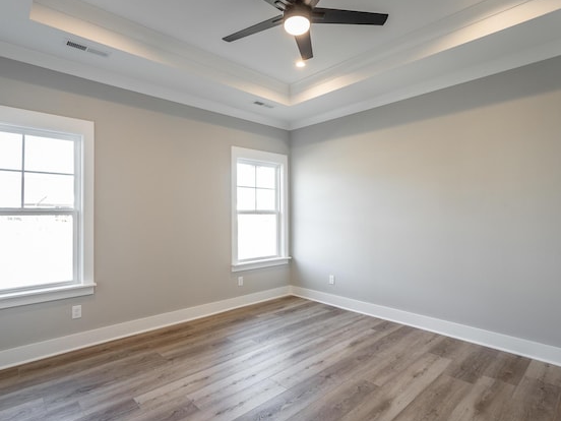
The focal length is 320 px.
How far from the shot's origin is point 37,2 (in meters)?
2.37

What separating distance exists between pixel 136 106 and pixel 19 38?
106 cm

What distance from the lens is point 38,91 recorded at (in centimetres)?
285

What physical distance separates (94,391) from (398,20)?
3.81 m

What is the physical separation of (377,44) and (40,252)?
12.3 ft

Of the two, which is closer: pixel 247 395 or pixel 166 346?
pixel 247 395

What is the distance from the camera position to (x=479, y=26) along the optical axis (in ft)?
8.64

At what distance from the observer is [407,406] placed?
7.12 feet

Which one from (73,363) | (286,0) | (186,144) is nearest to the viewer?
(286,0)

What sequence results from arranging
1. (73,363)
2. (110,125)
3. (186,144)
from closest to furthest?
(73,363), (110,125), (186,144)

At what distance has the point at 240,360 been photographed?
9.24 ft

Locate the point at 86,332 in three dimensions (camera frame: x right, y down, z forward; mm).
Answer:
(-1880, 1179, 3071)

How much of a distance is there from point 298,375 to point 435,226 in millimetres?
2151

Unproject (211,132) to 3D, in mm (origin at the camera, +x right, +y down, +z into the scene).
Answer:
(-883, -998, 4099)

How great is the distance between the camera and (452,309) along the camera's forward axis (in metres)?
3.37

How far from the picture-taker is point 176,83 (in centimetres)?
349

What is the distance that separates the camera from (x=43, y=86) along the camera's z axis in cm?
287

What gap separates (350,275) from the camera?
4.29 metres

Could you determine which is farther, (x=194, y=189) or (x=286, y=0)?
(x=194, y=189)

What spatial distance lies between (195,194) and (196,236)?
0.52 m

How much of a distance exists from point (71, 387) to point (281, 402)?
1.57 m

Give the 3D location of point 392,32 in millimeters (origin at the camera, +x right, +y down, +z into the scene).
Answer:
(1021, -1624, 2932)
